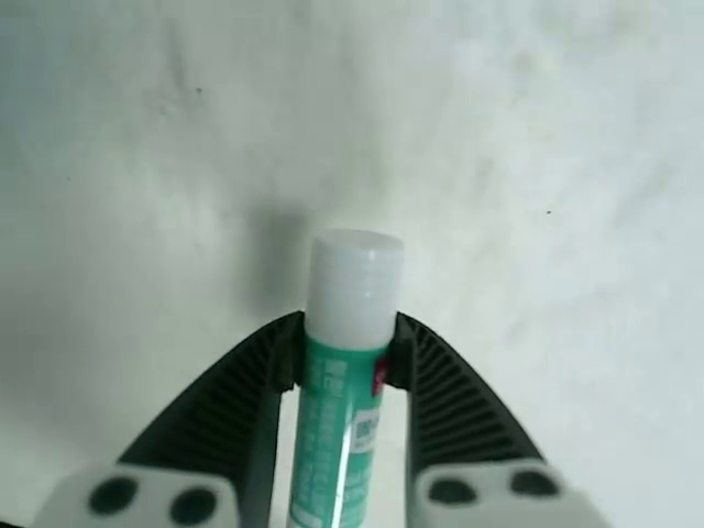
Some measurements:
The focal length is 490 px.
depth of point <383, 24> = 11.4 centimetres.
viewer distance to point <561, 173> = 13.1 centimetres.
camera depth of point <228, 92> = 12.7 centimetres.
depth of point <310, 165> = 13.5 centimetres.
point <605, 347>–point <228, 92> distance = 13.7 centimetres.
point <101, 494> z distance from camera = 7.6 centimetres.
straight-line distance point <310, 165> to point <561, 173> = 6.7 centimetres.
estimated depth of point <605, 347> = 16.0 centimetres.
